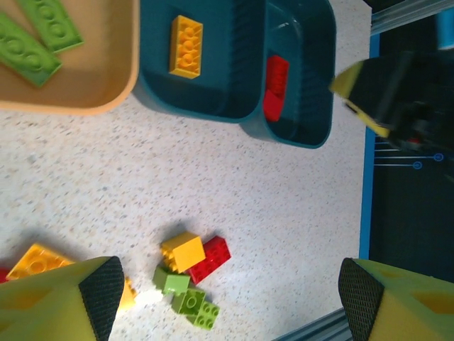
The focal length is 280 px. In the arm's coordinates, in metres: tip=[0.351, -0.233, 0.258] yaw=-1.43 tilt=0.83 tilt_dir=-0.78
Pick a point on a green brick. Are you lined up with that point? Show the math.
Green brick: at (208, 312)
Spot straight below the gripper: (76, 202)
Offset right in the image: about 0.149 m
Offset up in the image: about -0.153 m
Image right, in the arm's axes = (cos(yaw), sin(yaw)) = (cos(-1.43), sin(-1.43)) = (0.140, -0.990)
Image up, in the arm's axes = (-sin(yaw), cos(yaw)) = (0.990, 0.140)
Move = offset right * image right + offset up * image up = 0.149 * (0.140, -0.990) + (-0.153) * (0.990, 0.140) = (-0.131, -0.169) m
Goal = tip + move = (0.351, -0.233) + (-0.131, -0.169) = (0.220, -0.402) m
Distance to move = sqrt((-0.131)^2 + (-0.169)^2) = 0.214 m
Lined up (within 0.02 m)? 0.214 >= 0.02, so no
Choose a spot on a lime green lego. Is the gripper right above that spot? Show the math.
Lime green lego: at (23, 53)
Spot straight below the gripper: (76, 202)
Offset right in the image: about -0.045 m
Offset up in the image: about 0.136 m
Image right, in the arm's axes = (cos(yaw), sin(yaw)) = (cos(-1.43), sin(-1.43)) = (0.140, -0.990)
Image up, in the arm's axes = (-sin(yaw), cos(yaw)) = (0.990, 0.140)
Move = offset right * image right + offset up * image up = -0.045 * (0.140, -0.990) + 0.136 * (0.990, 0.140) = (0.128, 0.064) m
Goal = tip + move = (0.351, -0.233) + (0.128, 0.064) = (0.479, -0.169) m
Distance to move = sqrt(0.128^2 + 0.064^2) = 0.143 m
Lined up (within 0.02 m)? 0.143 >= 0.02, so no
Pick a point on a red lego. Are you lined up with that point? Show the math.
Red lego: at (216, 252)
Spot straight below the gripper: (76, 202)
Offset right in the image: about 0.161 m
Offset up in the image: about -0.077 m
Image right, in the arm's axes = (cos(yaw), sin(yaw)) = (cos(-1.43), sin(-1.43)) = (0.140, -0.990)
Image up, in the arm's axes = (-sin(yaw), cos(yaw)) = (0.990, 0.140)
Move = offset right * image right + offset up * image up = 0.161 * (0.140, -0.990) + (-0.077) * (0.990, 0.140) = (-0.054, -0.170) m
Goal = tip + move = (0.351, -0.233) + (-0.054, -0.170) = (0.297, -0.403) m
Distance to move = sqrt((-0.054)^2 + (-0.170)^2) = 0.178 m
Lined up (within 0.02 m)? 0.178 >= 0.02, so no
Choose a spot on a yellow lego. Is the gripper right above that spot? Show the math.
Yellow lego: at (186, 30)
Spot straight below the gripper: (76, 202)
Offset right in the image: about 0.113 m
Offset up in the image: about 0.200 m
Image right, in the arm's axes = (cos(yaw), sin(yaw)) = (cos(-1.43), sin(-1.43)) = (0.140, -0.990)
Image up, in the arm's axes = (-sin(yaw), cos(yaw)) = (0.990, 0.140)
Move = offset right * image right + offset up * image up = 0.113 * (0.140, -0.990) + 0.200 * (0.990, 0.140) = (0.214, -0.084) m
Goal = tip + move = (0.351, -0.233) + (0.214, -0.084) = (0.565, -0.317) m
Distance to move = sqrt(0.214^2 + (-0.084)^2) = 0.230 m
Lined up (within 0.02 m)? 0.230 >= 0.02, so no
